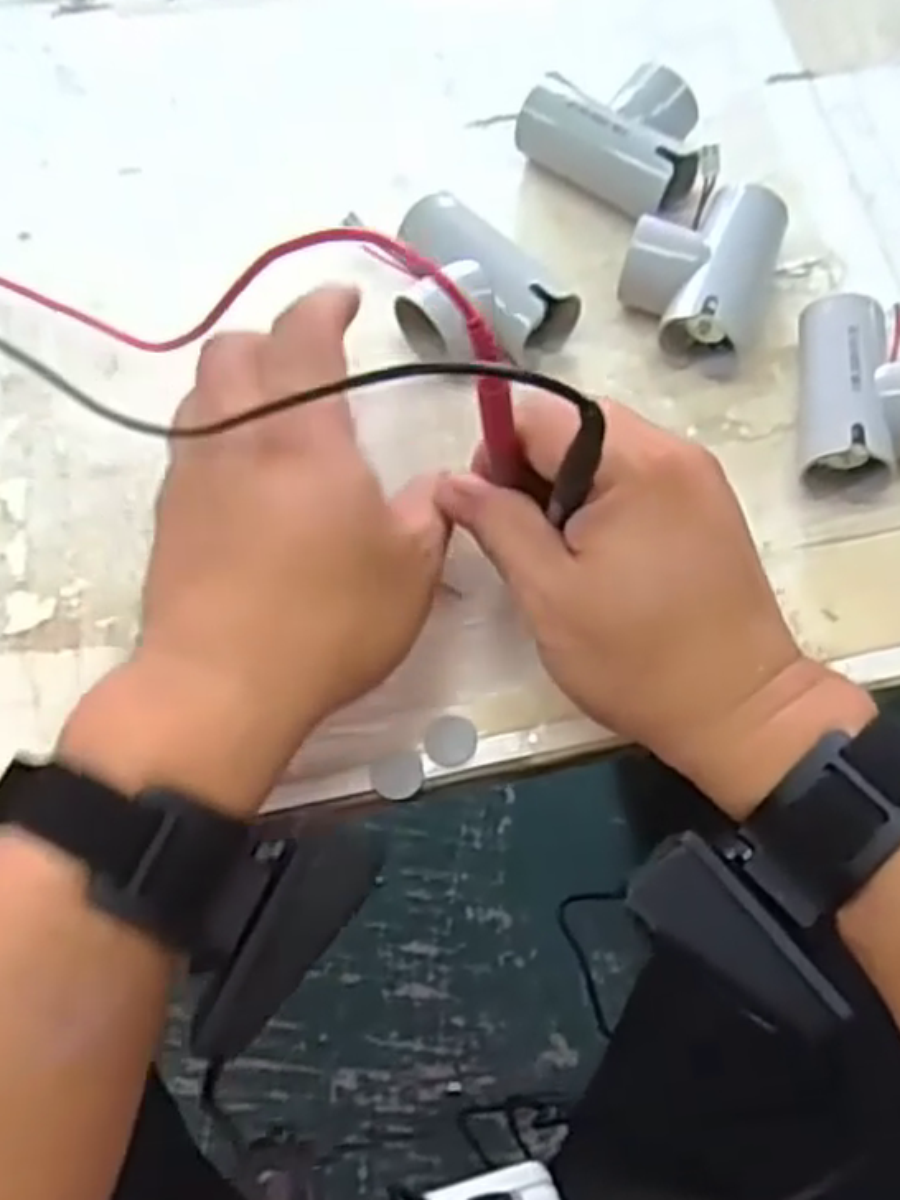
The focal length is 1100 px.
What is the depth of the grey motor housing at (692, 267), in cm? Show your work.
Opposite edges: (622, 266), (775, 266)
Real size ≈ 6.1 cm
Size in pixels = 775 - 622 = 153 px
Depth = focal length * real size / size in pixels = 1100 * 6.1 / 153 = 43.9 cm
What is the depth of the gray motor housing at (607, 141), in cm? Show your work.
Opposite edges: (520, 151), (698, 151)
Real size ≈ 7.6 cm
Size in pixels = 698 - 520 = 178 px
Depth = focal length * real size / size in pixels = 1100 * 7.6 / 178 = 47.0 cm
